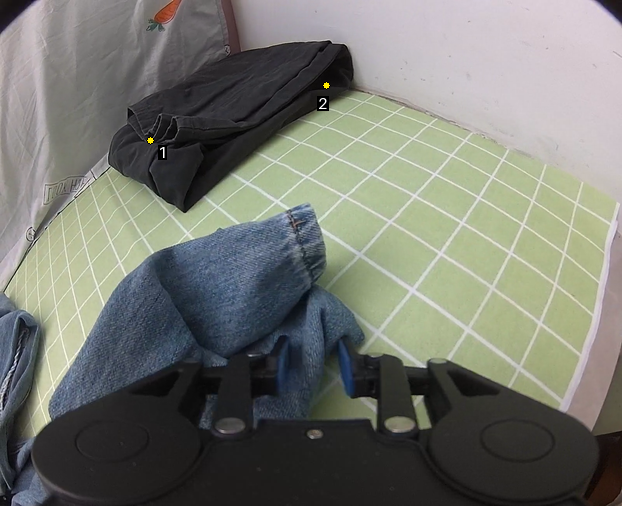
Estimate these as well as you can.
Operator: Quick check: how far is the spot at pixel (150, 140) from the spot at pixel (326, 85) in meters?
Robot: 0.219 m
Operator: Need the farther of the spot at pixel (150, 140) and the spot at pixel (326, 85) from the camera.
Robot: the spot at pixel (326, 85)
